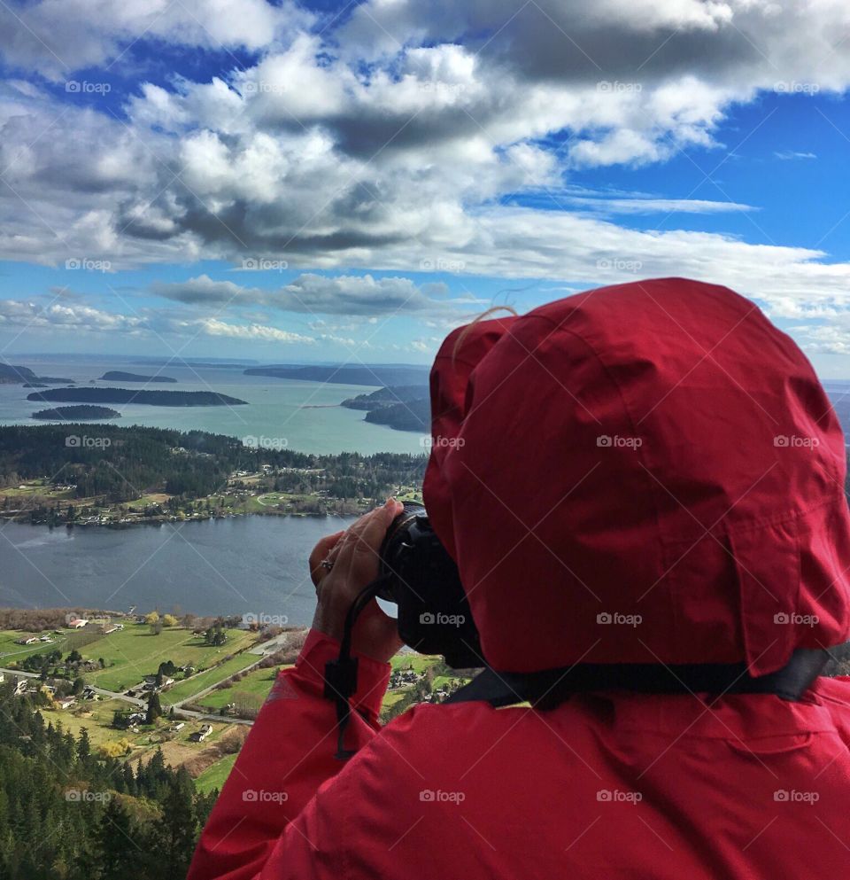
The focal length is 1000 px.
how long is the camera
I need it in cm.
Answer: 14.2 cm
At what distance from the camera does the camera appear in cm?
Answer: 84.6 cm
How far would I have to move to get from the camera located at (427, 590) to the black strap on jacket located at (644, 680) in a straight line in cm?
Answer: 22.3 cm
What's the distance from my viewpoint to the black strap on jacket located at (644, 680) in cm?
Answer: 68.3 cm
